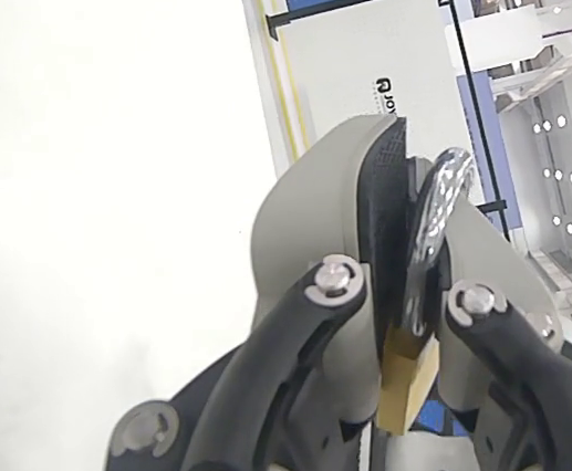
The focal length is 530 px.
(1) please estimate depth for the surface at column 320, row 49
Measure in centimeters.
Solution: 317.6 cm
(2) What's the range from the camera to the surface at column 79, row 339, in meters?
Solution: 0.348 m
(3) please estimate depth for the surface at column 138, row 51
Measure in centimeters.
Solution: 45.2 cm
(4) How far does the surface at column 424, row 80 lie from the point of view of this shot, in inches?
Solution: 118.8 in
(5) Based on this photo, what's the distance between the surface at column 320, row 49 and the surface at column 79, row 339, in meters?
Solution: 3.085 m
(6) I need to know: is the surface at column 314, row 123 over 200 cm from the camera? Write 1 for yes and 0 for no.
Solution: 1
